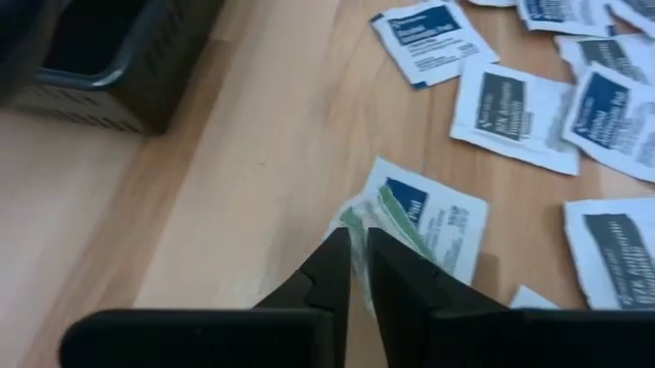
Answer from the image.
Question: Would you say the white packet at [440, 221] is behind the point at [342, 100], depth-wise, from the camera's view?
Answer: no

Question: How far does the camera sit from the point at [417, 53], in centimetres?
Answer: 16.6

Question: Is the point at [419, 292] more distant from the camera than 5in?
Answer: no

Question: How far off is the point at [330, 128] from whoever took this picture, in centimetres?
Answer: 14.8

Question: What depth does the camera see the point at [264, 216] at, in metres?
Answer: 0.132

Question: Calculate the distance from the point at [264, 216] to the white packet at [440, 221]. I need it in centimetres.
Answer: 7.0

